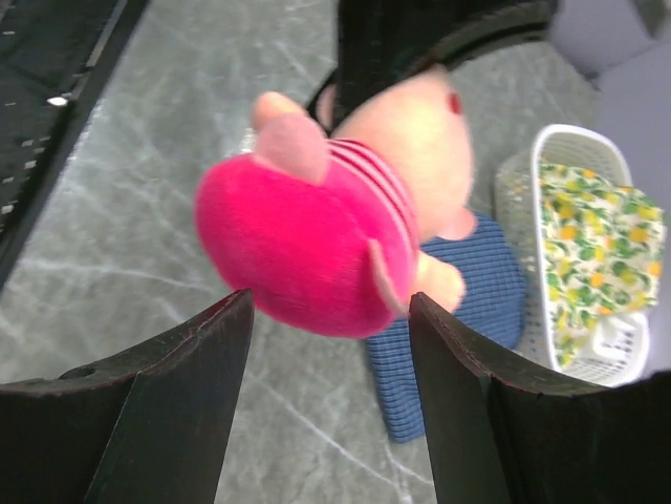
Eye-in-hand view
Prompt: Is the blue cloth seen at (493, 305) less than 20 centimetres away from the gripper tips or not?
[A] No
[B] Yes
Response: A

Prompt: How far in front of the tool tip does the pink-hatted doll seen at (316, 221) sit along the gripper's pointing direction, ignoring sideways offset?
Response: 0.019 metres

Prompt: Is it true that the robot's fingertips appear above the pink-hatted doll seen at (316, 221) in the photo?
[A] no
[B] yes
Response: A

